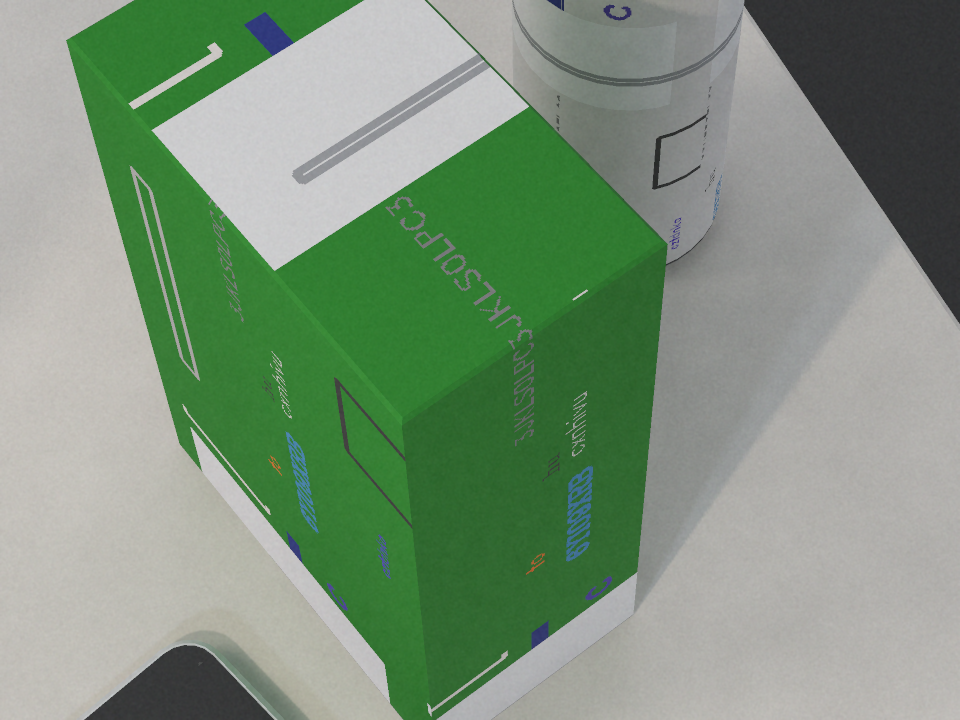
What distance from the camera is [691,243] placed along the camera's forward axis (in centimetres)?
58.1

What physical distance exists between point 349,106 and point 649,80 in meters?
0.115

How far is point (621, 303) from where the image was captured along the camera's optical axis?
40.6 centimetres

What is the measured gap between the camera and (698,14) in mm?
497

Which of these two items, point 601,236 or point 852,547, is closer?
point 601,236

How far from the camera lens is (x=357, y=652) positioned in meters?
0.525

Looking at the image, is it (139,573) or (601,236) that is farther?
(139,573)

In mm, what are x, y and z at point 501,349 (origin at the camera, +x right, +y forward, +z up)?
(4, 390, 2)

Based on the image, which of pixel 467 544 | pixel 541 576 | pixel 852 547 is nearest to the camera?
pixel 467 544

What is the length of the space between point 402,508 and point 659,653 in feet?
0.451

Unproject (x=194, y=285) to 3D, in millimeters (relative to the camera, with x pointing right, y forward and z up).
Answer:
(-56, 452, 15)

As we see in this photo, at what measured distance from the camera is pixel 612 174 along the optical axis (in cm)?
54.3

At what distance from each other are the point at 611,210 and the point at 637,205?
0.152 m

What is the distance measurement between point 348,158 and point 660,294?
61 millimetres

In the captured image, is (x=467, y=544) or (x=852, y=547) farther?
(x=852, y=547)

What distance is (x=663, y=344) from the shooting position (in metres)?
0.575

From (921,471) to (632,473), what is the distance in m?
0.114

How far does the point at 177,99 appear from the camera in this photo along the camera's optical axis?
418 millimetres

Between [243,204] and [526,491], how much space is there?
8.1 centimetres

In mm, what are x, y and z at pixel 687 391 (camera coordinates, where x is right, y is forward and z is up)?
(51, 568, -8)

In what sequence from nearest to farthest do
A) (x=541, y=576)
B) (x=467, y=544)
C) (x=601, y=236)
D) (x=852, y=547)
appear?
(x=601, y=236) < (x=467, y=544) < (x=541, y=576) < (x=852, y=547)

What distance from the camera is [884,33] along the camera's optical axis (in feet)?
4.954

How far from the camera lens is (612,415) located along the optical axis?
0.441 meters
